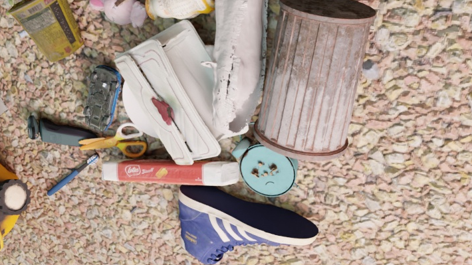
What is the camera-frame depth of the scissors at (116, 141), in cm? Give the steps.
Edge pixels: (79, 141), (145, 152)
True span across the line of sight ≈ 11.9 cm
Span in pixels = √((145 − 79)² + (152 − 141)²) = 67 px
Focal length ≈ 610 px
Distance from the camera = focal length × true span / span in pixels = 610 × 11.9 / 67 = 108.3 cm
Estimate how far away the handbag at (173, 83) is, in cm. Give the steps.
Edge pixels: (178, 21), (178, 164)
True span across the line of sight ≈ 21.6 cm
Span in pixels = 164 − 21 = 143 px
Distance from the camera = focal length × true span / span in pixels = 610 × 21.6 / 143 = 92.1 cm
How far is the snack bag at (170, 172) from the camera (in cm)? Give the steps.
Edge pixels: (101, 171), (240, 174)
True span across the line of sight ≈ 23.0 cm
Span in pixels = √((240 − 101)² + (174 − 171)²) = 139 px
Distance from the camera = focal length × true span / span in pixels = 610 × 23.0 / 139 = 100.9 cm
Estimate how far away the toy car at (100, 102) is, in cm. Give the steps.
Edge pixels: (108, 66), (97, 129)
True span across the line of sight ≈ 11.1 cm
Span in pixels = √((108 − 97)² + (129 − 66)²) = 64 px
Distance from the camera = focal length × true span / span in pixels = 610 × 11.1 / 64 = 105.8 cm
